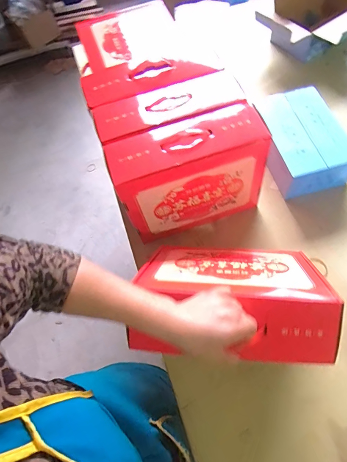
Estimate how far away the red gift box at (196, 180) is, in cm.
75.9
